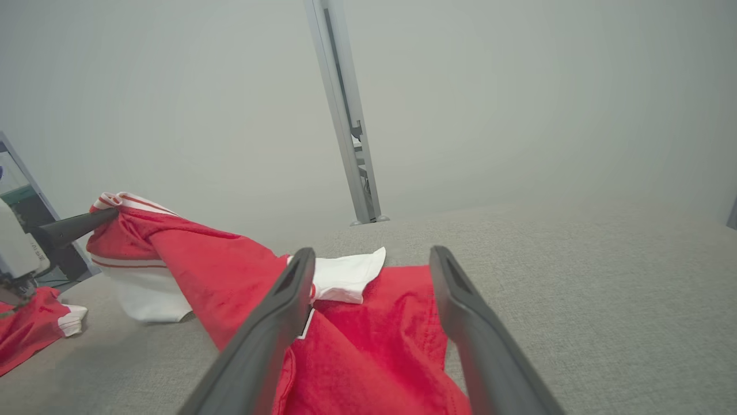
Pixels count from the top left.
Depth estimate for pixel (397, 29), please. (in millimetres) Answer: approximately 588 millimetres
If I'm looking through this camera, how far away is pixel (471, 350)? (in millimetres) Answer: approximately 68 millimetres
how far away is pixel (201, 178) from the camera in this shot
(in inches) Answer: approximately 30.4 inches
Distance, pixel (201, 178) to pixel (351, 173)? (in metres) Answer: approximately 0.414 metres
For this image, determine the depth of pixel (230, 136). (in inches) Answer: approximately 28.1 inches
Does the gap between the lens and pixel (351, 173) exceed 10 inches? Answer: yes
